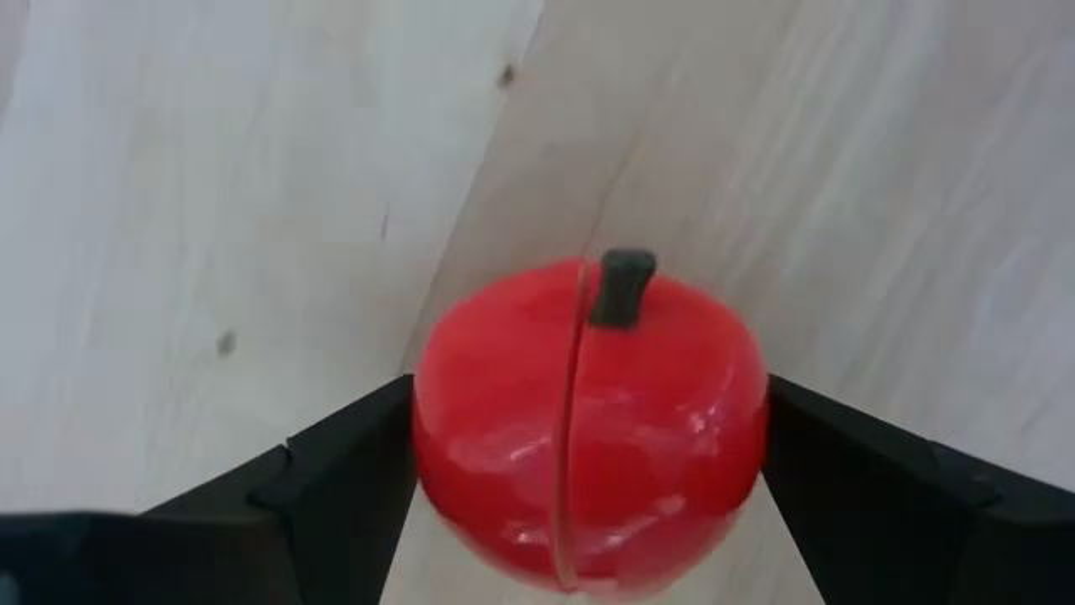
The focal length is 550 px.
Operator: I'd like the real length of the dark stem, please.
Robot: 1.2 cm.
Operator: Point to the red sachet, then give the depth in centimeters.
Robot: Red sachet not visible.
